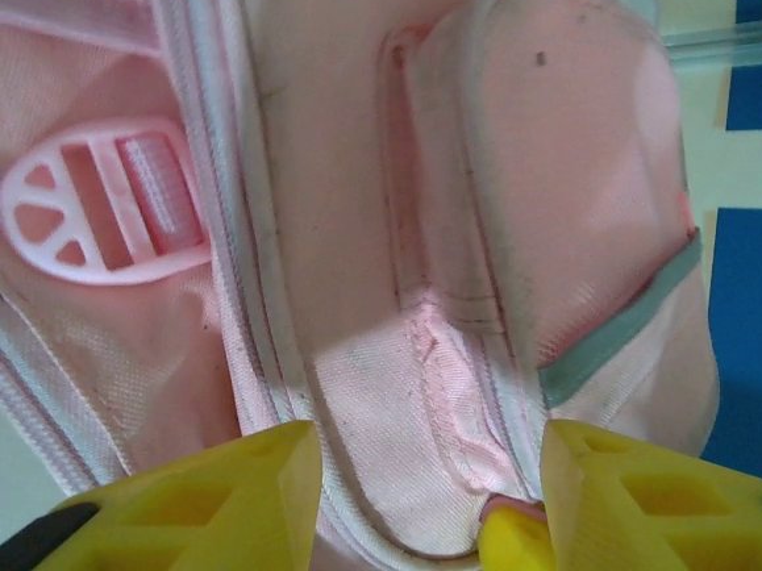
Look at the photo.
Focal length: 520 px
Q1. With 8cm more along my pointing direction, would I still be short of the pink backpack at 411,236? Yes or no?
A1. no

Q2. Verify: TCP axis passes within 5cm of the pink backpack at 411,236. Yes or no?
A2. yes

